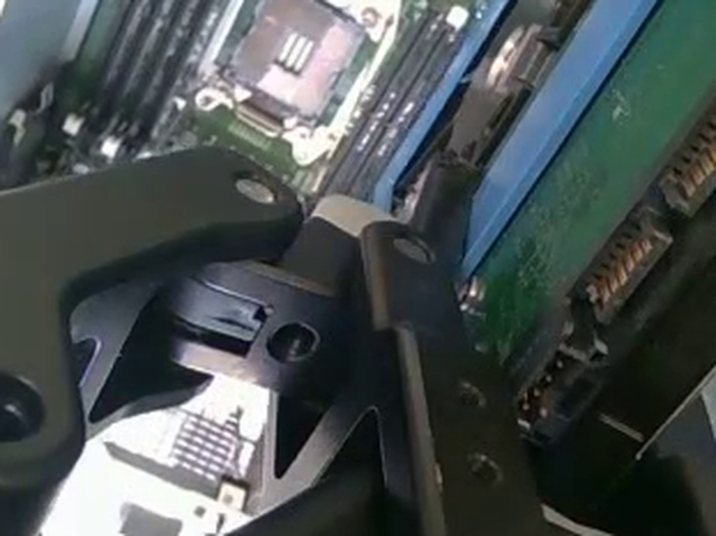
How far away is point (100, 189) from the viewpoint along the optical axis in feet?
0.334

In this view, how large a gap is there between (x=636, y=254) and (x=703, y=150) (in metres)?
0.014

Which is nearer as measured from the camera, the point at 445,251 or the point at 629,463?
the point at 629,463

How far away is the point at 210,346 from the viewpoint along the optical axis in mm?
113

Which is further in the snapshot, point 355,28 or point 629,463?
point 355,28

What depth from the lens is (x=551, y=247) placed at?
0.388 ft

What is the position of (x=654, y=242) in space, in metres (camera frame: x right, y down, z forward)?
(0.033, -0.003, 0.099)

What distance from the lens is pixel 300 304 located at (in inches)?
4.44

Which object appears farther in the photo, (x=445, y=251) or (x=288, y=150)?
(x=288, y=150)

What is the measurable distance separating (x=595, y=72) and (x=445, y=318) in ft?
0.142

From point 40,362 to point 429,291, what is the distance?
48 millimetres

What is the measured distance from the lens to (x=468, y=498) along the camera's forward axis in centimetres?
8.0

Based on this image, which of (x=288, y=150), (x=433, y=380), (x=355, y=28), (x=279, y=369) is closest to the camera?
(x=433, y=380)

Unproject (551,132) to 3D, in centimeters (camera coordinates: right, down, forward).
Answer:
(2.8, -2.0, 13.0)

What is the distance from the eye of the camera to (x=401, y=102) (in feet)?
1.562

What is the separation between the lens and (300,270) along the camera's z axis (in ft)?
0.383

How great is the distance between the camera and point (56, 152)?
0.519 meters

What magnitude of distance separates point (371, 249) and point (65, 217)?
0.038 metres

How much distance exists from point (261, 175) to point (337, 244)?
0.044 ft

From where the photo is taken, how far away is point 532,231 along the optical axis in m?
0.126

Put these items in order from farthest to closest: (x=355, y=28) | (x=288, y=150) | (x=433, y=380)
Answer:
(x=288, y=150), (x=355, y=28), (x=433, y=380)

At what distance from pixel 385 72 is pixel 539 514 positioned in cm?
40.8

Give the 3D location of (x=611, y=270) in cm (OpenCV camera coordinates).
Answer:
(3.0, 0.0, 10.4)
